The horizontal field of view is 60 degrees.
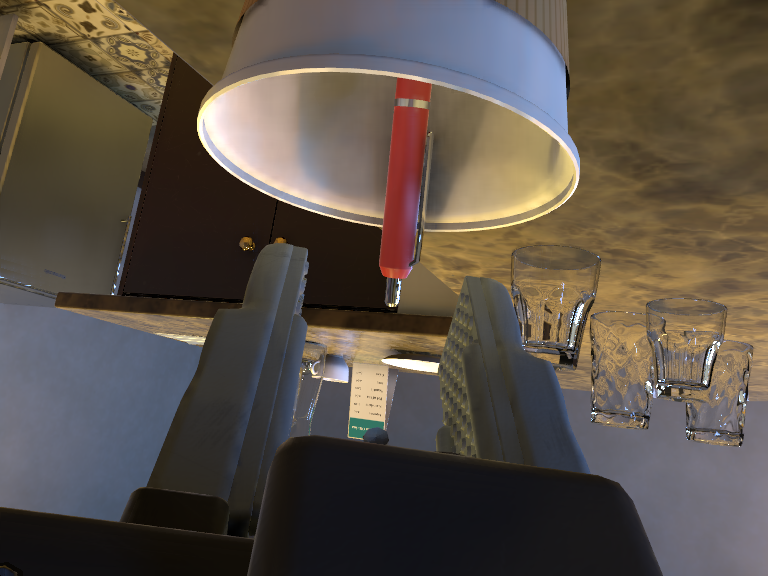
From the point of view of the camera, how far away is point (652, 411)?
311.6 centimetres

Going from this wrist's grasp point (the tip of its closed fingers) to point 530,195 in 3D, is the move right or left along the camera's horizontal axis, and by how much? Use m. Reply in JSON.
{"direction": "right", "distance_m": 0.041}

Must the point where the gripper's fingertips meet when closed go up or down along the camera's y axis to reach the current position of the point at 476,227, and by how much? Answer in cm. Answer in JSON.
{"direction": "up", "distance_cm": 2.3}

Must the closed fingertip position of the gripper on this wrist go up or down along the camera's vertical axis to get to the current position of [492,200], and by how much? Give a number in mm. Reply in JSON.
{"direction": "up", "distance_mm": 30}

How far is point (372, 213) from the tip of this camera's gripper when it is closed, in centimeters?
5.3

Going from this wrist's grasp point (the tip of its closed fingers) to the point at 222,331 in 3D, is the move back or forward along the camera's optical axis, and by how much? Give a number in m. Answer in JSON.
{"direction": "back", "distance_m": 0.042}

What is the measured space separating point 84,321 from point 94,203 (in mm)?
945

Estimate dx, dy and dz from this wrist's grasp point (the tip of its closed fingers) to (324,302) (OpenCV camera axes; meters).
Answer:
(-0.127, 0.026, 1.278)

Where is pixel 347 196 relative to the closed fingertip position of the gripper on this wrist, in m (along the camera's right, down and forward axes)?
(-0.009, -0.033, 0.042)

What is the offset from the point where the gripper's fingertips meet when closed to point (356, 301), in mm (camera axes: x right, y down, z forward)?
(-57, 23, 1249)

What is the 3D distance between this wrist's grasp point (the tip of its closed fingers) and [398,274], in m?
0.04

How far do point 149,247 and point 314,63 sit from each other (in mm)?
1659

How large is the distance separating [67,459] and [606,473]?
8.341 feet

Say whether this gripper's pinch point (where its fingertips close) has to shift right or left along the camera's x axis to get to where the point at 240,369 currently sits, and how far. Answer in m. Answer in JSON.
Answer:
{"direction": "left", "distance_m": 0.022}

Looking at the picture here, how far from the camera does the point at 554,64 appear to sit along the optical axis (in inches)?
5.53

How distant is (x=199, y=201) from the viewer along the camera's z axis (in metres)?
1.65

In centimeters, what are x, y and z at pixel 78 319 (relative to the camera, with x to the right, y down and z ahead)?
(-144.9, 14.9, 313.9)

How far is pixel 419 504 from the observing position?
0.05 m

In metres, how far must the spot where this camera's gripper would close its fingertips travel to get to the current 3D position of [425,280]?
1.05

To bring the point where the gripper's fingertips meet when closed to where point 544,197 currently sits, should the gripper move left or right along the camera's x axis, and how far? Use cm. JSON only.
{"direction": "right", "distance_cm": 4.3}
